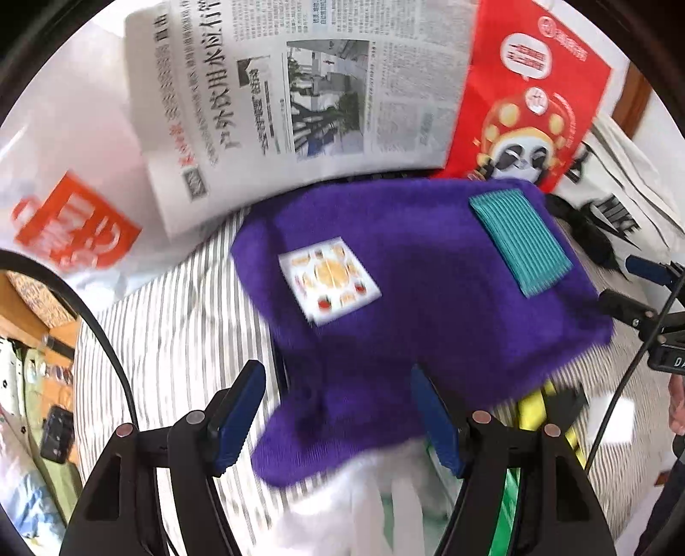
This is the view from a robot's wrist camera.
closer: the surface at (216, 474) or the surface at (391, 306): The surface at (216, 474)
depth at the surface at (270, 295): 17.5 centimeters
viewer distance to the surface at (499, 472): 4.7 centimeters
the surface at (302, 127) rearward offset from the surface at (186, 457): 12.1 centimeters
the surface at (391, 306) → the surface at (420, 379) length: 11.0 centimeters
viewer distance to the surface at (420, 379): 10.1 centimeters
d(the surface at (270, 295), the surface at (216, 474)): 12.8 centimeters
